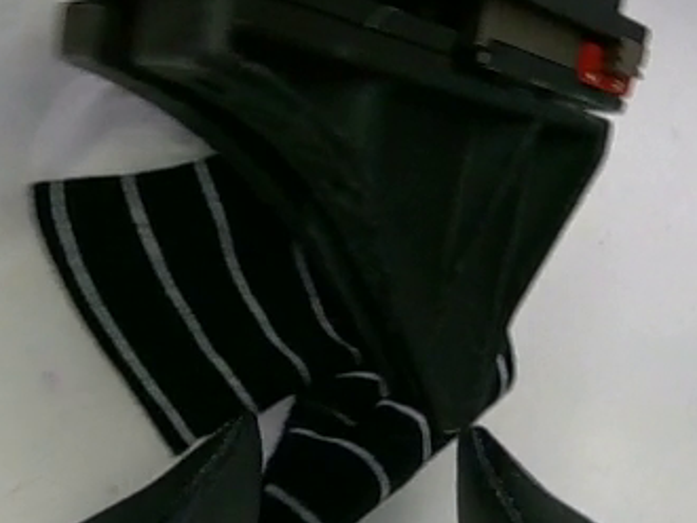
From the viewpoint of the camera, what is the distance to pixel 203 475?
11.2 cm

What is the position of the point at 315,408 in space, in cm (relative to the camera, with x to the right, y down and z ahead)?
(-0.8, 3.6, 20.0)

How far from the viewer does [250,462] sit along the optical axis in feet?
0.450

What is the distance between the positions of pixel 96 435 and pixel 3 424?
2.0cm

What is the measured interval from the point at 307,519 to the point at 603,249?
0.500ft

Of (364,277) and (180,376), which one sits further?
(180,376)

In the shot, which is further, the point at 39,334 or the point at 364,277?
the point at 39,334

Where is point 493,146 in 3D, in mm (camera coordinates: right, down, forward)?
(28, -22, 164)

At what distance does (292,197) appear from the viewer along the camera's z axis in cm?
17.1

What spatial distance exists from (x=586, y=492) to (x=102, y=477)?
0.141m

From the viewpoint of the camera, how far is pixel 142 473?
195 mm

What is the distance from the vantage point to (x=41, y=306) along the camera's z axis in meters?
0.199

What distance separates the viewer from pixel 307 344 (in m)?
0.213

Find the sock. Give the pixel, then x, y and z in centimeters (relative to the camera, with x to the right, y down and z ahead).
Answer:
(203, 327), at (-3.6, 1.7, 20.6)

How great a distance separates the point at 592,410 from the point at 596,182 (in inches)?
3.18

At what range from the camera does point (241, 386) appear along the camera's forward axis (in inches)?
8.11

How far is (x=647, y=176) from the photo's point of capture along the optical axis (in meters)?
0.295

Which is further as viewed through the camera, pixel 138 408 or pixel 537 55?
pixel 138 408
